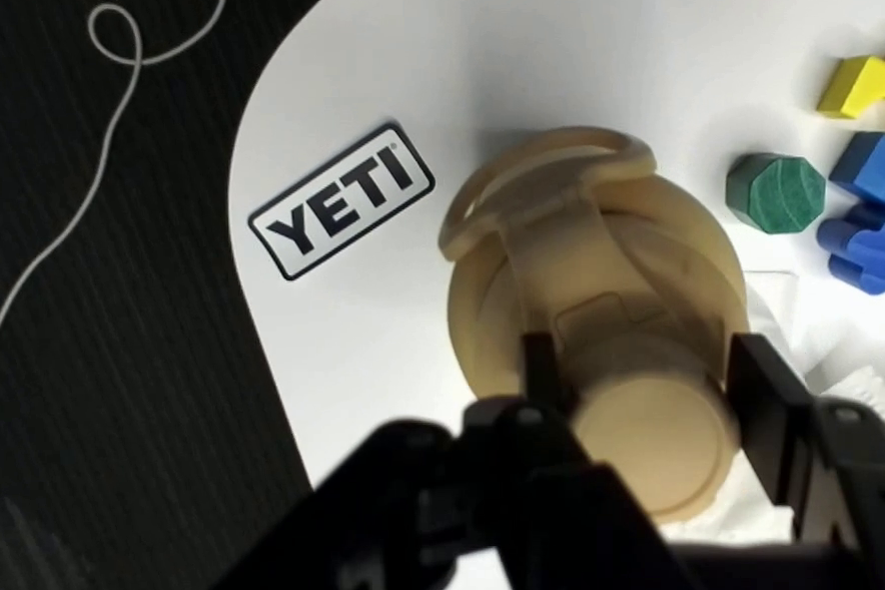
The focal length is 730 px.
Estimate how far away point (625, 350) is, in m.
0.160
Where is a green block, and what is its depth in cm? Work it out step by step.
Position in the image: (774, 180)
Edges: (726, 187), (823, 201)
Size in the image = √((823 - 726)² + (201 - 187)²) = 98 px
True size ≈ 4.8 cm
Depth = focal length · true size / size in the image = 730 · 4.8 / 98 = 35.8 cm
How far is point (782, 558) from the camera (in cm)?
9.4
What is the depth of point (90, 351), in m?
1.345
